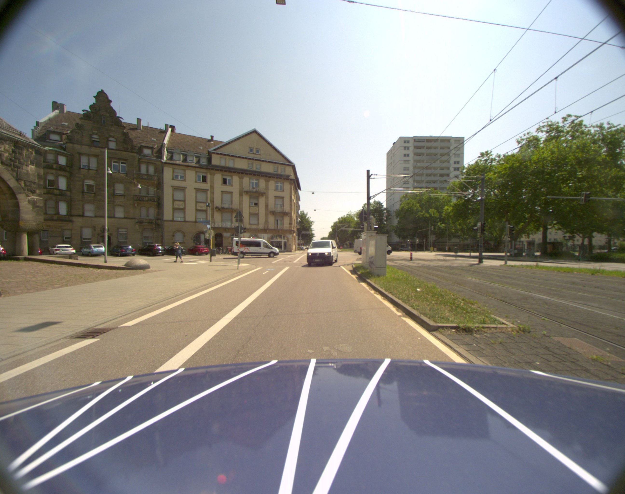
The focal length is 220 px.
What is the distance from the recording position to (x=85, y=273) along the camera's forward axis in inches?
449

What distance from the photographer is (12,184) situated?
11.2 metres

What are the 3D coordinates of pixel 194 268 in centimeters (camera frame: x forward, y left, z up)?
(1510, 818, -134)

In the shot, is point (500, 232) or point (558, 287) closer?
point (558, 287)

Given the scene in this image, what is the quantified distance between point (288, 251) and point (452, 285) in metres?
39.1

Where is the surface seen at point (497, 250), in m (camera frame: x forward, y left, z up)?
(75.99, -63.78, -0.43)

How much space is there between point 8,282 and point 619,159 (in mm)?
53608

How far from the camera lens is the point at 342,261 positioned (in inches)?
774

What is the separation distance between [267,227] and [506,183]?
3987 centimetres

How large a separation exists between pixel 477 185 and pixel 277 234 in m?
36.5

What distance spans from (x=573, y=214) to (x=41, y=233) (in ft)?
177

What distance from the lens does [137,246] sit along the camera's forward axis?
35.7 meters

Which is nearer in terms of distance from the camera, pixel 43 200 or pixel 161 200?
pixel 43 200

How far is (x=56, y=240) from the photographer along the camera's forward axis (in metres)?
31.7

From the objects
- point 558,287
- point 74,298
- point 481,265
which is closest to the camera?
point 74,298

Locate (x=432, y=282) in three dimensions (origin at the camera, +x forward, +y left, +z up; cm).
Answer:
(892, -482, -134)

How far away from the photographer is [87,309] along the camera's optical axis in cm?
598

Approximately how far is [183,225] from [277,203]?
17652 mm

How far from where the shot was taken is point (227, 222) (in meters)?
41.5

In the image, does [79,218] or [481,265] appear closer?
[481,265]

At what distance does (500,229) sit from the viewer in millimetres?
68268

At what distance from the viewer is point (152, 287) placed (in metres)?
8.91

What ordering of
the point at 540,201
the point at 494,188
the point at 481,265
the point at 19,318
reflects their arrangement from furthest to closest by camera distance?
the point at 494,188 → the point at 540,201 → the point at 481,265 → the point at 19,318
